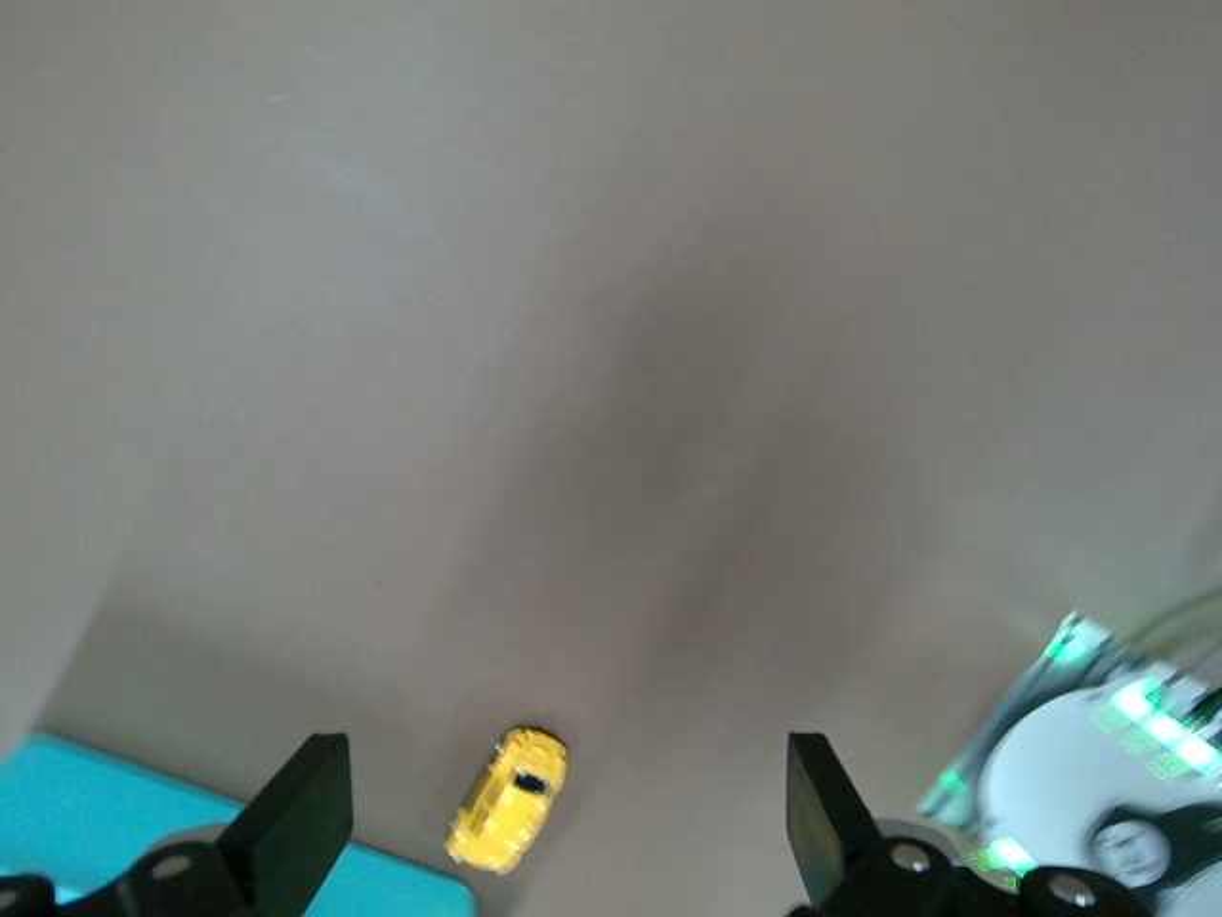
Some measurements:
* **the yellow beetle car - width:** 1.7 inches
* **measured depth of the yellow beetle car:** 15.8 inches
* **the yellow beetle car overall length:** 3.5 inches
